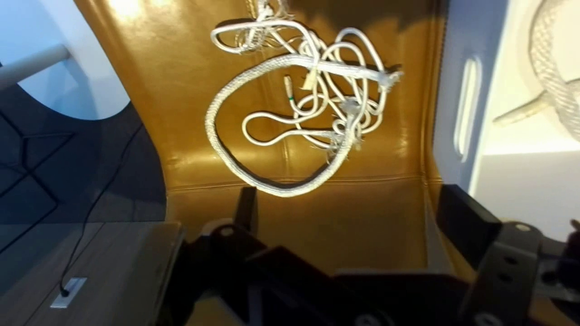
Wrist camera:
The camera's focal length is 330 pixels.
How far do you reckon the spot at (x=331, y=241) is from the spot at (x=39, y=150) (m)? 1.70
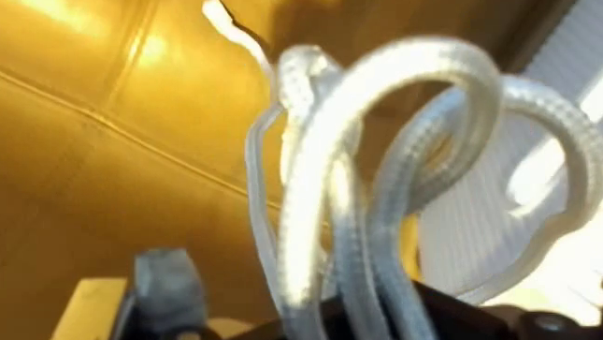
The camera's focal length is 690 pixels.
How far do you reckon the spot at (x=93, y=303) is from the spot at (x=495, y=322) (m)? 0.08
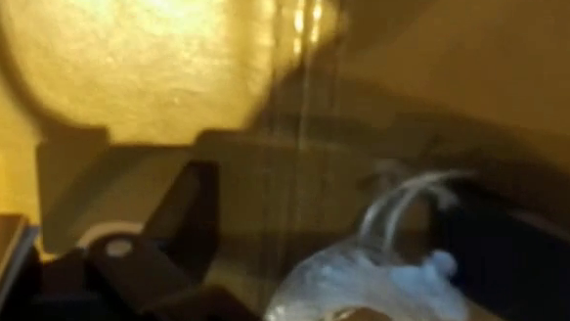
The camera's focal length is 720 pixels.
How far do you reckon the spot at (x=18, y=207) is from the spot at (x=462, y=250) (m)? 0.09
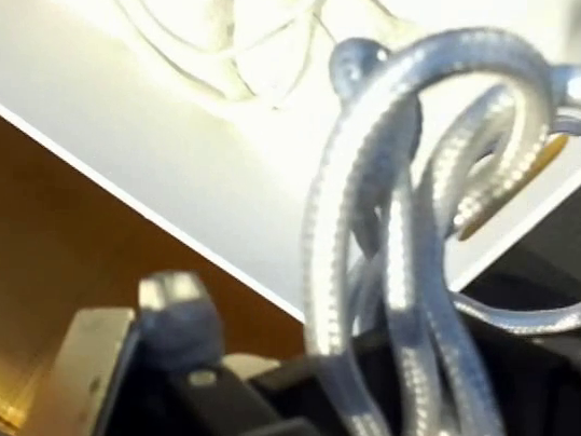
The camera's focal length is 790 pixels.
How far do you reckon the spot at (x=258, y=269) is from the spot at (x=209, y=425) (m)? 0.43
